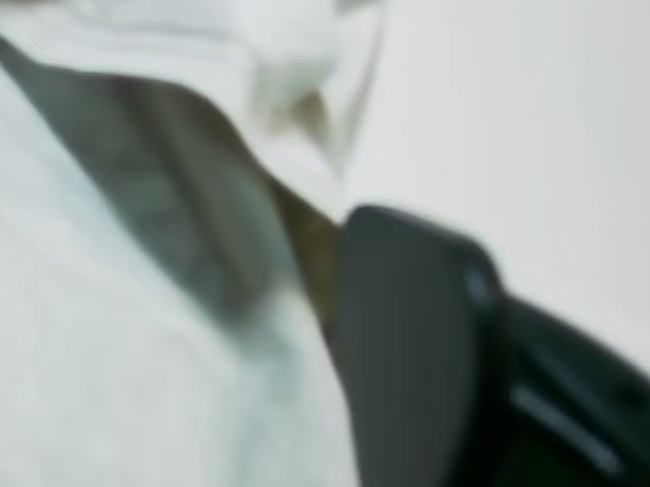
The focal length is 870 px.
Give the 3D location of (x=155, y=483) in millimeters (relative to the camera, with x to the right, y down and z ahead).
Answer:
(-36, 51, 178)

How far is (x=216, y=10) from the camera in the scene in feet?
0.592

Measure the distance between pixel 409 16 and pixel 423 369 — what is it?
178 mm

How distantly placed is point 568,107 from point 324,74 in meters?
0.096

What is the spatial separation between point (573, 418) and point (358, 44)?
170mm

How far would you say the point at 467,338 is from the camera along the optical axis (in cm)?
8.3

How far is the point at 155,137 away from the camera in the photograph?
0.648 ft

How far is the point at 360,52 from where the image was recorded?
233 mm

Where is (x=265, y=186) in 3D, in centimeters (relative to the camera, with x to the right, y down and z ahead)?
(-1.3, -1.2, 18.5)

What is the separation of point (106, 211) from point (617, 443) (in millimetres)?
141

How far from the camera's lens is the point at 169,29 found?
182 millimetres

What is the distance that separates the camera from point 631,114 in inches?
10.94

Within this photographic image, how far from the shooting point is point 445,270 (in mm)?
87

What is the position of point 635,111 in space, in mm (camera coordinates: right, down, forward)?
(84, -36, 279)

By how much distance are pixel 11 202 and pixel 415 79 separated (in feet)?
0.377

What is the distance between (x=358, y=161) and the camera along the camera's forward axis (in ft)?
0.756

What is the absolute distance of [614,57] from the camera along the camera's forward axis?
28.2 centimetres
